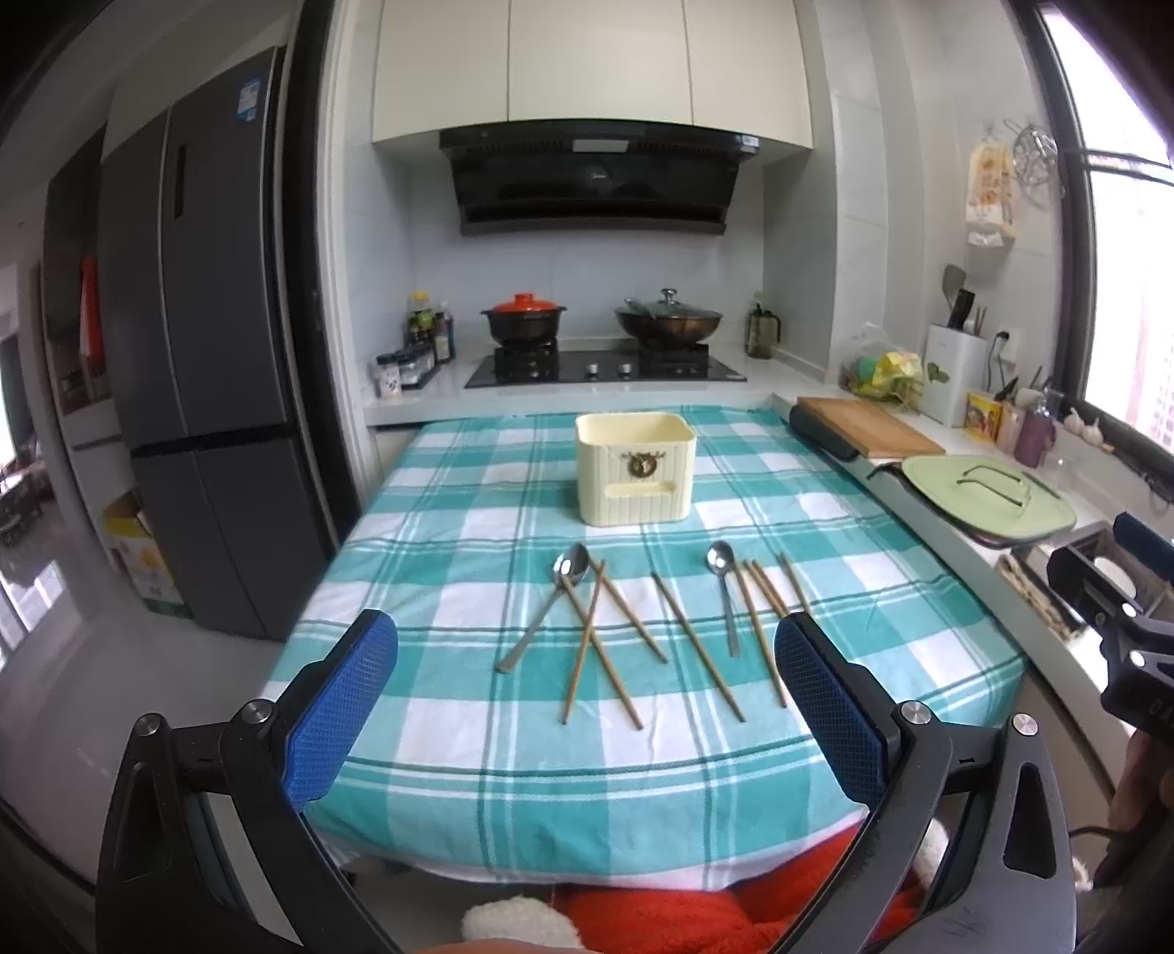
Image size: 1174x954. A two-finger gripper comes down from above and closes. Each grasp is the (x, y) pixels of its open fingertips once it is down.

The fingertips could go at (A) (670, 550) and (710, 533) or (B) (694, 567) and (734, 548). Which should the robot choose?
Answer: B

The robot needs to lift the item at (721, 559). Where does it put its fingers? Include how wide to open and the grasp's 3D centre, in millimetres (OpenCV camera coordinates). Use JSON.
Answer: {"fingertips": [[698, 562], [739, 558]], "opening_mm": 56, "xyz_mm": [168, 92, 542]}

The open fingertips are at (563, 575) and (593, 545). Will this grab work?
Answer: No

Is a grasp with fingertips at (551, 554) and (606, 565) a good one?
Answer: Yes

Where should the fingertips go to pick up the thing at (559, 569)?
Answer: [[542, 566], [600, 564]]

